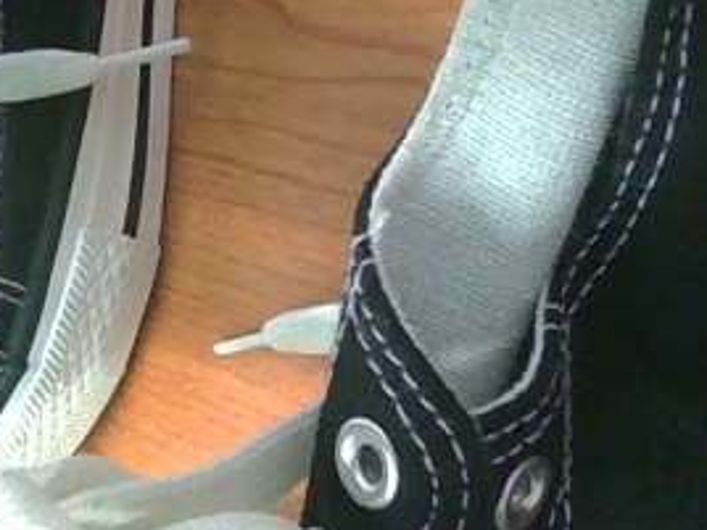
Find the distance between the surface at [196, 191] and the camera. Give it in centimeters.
22.1

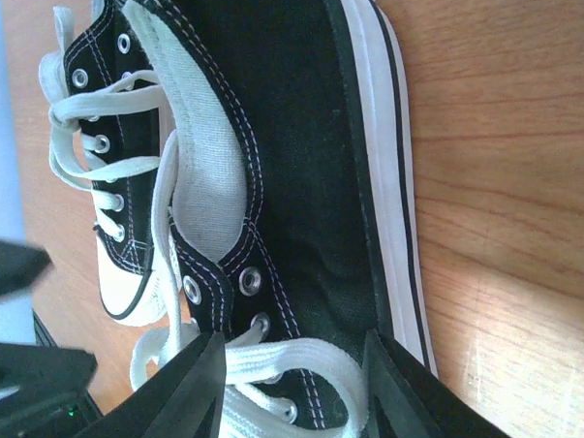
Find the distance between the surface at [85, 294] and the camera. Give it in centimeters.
41.6

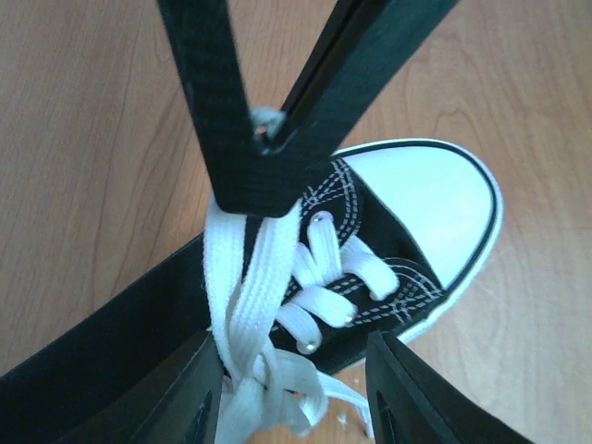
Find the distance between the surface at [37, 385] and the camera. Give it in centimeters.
13.2

